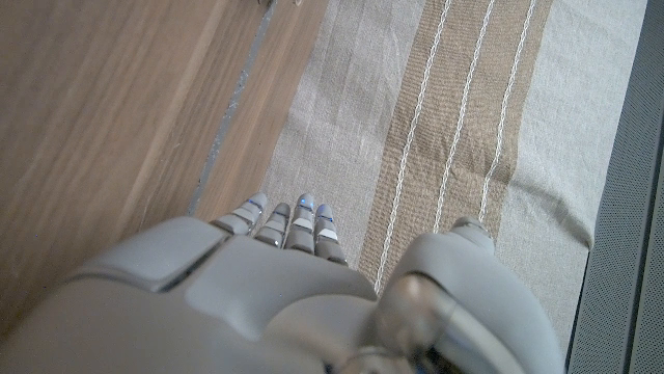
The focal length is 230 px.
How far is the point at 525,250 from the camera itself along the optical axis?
56.7cm

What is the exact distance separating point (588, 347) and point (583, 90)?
0.670 m

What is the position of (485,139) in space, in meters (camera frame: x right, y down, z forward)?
(0.359, -0.123, 0.556)

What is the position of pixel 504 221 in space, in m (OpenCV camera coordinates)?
(0.413, 0.061, 0.565)

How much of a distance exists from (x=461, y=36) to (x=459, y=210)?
0.398 m

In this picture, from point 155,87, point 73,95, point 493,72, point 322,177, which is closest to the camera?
point 73,95

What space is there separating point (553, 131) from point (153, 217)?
829mm

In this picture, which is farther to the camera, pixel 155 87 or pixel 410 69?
pixel 410 69

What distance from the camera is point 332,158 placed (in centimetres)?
52.6

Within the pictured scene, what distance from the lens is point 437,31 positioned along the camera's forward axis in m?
0.566

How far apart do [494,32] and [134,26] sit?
749mm

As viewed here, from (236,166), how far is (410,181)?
1.266 ft

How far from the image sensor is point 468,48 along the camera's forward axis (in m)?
0.573

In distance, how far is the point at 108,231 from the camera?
0.484 feet

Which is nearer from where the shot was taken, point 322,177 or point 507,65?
point 322,177

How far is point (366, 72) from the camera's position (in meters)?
0.544

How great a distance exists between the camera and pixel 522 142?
572 mm

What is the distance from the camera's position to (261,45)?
27.4 cm

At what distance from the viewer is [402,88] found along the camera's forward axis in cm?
54.6

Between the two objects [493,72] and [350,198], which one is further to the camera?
[493,72]

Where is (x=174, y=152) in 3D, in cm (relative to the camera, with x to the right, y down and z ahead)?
(-13.0, -3.2, 18.5)

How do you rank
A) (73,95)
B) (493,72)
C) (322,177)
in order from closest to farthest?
(73,95) → (322,177) → (493,72)
